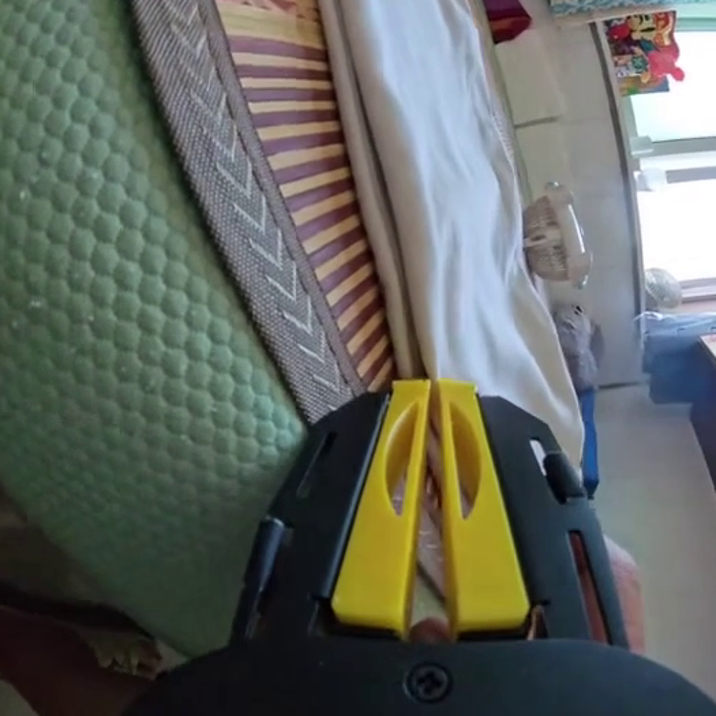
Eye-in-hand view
Quick one: depth of point column 243, row 92? No need to be exact.
5in
Please report the distance between the lens and point column 182, row 536. No need to be exact.
5in
Seen from the camera, which is farther off, point column 659, row 615 or point column 640, row 137?
Point column 640, row 137
How far into the scene is point column 705, row 244, counting from the camera? No need to be exact.
67in
